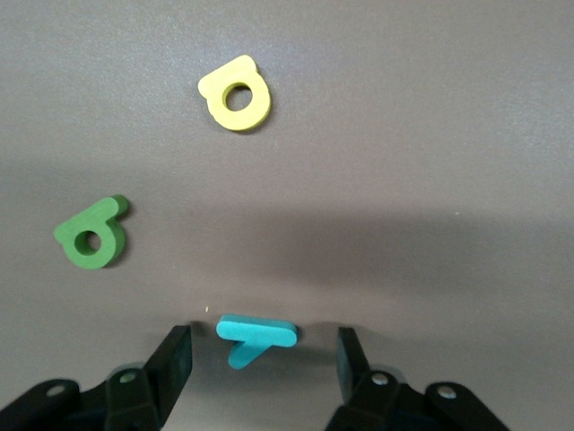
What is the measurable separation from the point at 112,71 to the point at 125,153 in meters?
0.034

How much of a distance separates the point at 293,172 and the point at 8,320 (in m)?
0.150

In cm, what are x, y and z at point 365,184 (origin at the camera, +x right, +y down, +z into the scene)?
(3.2, -1.3, 14.4)

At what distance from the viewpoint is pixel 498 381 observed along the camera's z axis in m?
0.155

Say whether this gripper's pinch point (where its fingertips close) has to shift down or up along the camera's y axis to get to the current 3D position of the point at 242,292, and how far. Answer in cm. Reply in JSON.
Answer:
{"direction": "up", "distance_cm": 2.6}

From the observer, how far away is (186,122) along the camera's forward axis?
0.143 meters

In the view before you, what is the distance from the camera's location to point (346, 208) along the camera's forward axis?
0.146 metres

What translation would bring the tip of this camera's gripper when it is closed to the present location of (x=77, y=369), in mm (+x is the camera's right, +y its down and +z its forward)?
(-90, 13, 0)

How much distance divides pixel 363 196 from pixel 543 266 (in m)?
0.082

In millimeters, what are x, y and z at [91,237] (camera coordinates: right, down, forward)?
(-87, 9, 152)

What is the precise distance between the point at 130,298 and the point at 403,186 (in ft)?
0.426

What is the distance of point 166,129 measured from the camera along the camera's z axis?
0.144 m

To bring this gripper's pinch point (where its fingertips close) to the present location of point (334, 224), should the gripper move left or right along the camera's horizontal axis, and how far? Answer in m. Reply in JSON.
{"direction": "right", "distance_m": 0.030}

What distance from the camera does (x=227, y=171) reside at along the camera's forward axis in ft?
0.478

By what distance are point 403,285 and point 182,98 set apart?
12.2cm

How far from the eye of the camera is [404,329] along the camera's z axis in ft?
0.502

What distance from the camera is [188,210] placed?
0.149 meters

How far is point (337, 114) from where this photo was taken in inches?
5.51

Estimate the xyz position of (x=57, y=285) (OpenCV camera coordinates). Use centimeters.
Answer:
(-10.6, 3.1, 15.8)

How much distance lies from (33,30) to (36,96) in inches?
1.02

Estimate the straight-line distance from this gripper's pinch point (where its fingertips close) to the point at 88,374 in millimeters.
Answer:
87

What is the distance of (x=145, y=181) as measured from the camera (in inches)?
5.83
